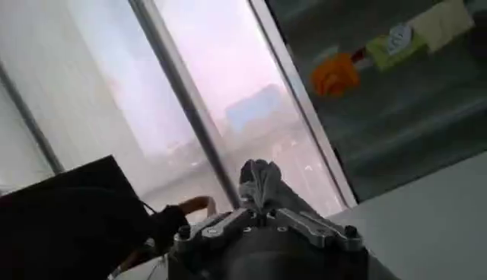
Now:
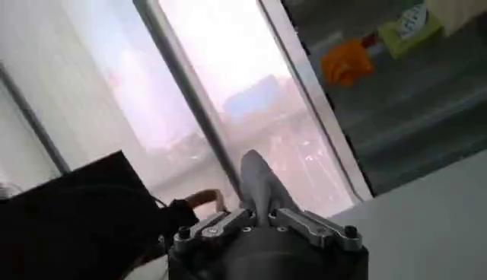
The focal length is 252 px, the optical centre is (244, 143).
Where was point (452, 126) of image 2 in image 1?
[441, 140]
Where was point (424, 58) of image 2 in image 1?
[414, 73]
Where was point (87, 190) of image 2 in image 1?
[77, 193]
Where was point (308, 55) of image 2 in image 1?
[297, 69]
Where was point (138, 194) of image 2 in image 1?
[128, 198]
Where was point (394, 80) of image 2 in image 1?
[385, 93]
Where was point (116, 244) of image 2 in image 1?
[104, 246]
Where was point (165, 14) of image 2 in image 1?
[166, 25]
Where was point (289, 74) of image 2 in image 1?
[283, 85]
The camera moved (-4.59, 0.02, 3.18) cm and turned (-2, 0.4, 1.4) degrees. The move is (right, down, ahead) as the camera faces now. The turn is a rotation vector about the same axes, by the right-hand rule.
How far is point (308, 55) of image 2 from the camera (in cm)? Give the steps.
In image 1: (297, 69)
Lens distortion: small
With the camera's turn undone = (297, 69) rotated by (2, -0.4, -1.4) degrees = (294, 58)
Shift in x = 294 - 308 = -14 px
Pixels from centre = 294 - 244 = 50 px
Depth = (focal length * move right - pixels from centre * move ahead) / shift = (252 * (-4.59) - 50 * 3.18) / (-14) = (-1156.68 - 159) / (-14) = -1315.68 / (-14) = 94.0 cm
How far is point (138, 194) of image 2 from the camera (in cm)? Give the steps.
In image 1: (128, 198)
Lens distortion: small
With the camera's turn undone = (128, 198) rotated by (2, -0.4, -1.4) degrees = (128, 192)
Shift in x = 128 - 138 = -10 px
Pixels from centre = 128 - 244 = -116 px
Depth = (focal length * move right - pixels from centre * move ahead) / shift = (252 * (-4.59) - (-116) * 3.18) / (-10) = (-1156.68 - (-368.88)) / (-10) = -787.8 / (-10) = 78.8 cm
